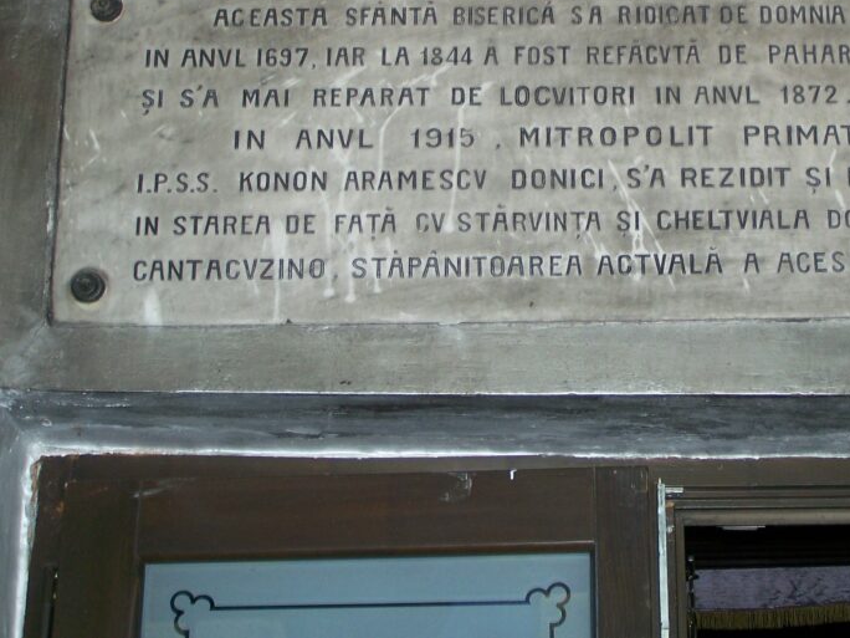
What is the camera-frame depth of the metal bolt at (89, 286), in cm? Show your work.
Edges: (68, 286), (106, 286)
Actual span parallel to the image plane ≈ 4.2 cm
Span in pixels = 106 - 68 = 38 px
Focal length ≈ 2170 px
Distance from the camera = focal length · actual span / span in pixels = 2170 · 4.2 / 38 = 239.8 cm
